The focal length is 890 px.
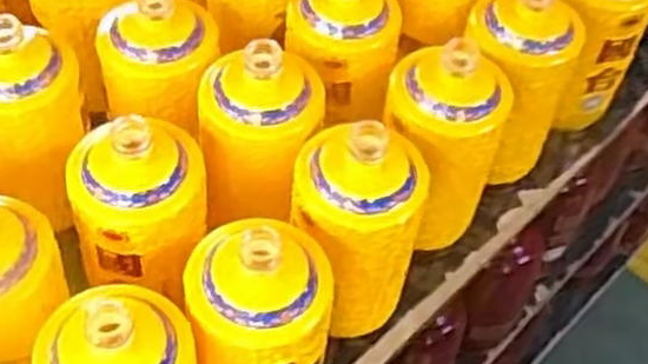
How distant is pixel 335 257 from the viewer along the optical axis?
577mm

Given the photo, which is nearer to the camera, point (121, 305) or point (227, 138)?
point (121, 305)

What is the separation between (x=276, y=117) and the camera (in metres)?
0.60

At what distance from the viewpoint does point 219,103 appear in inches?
23.84

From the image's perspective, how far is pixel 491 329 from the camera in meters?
0.88

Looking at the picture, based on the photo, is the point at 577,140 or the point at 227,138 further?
the point at 577,140

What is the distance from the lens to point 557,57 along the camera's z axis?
2.206 ft

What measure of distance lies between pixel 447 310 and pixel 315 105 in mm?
230

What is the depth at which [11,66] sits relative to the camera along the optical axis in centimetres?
59.3

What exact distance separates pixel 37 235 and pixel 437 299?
13.02 inches

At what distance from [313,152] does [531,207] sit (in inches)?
11.22

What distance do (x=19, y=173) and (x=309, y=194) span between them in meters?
0.22

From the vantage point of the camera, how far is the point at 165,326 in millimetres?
486

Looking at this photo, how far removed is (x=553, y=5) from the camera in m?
0.66

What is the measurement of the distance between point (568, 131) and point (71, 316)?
0.51 m

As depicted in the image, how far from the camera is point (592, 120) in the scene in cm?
81.5

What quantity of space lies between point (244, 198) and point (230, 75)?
89mm

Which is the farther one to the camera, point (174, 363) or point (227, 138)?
point (227, 138)

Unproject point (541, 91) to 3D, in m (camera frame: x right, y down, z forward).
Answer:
(0.167, -0.070, 0.687)

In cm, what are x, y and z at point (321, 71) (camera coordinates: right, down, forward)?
(-0.2, -8.3, 66.0)

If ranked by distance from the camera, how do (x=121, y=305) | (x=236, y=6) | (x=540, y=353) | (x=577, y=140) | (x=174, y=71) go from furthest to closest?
1. (x=540, y=353)
2. (x=577, y=140)
3. (x=236, y=6)
4. (x=174, y=71)
5. (x=121, y=305)

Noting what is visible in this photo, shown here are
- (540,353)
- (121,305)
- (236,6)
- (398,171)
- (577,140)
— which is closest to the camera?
(121,305)

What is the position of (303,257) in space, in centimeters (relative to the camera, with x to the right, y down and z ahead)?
(-1.2, 4.4, 51.7)
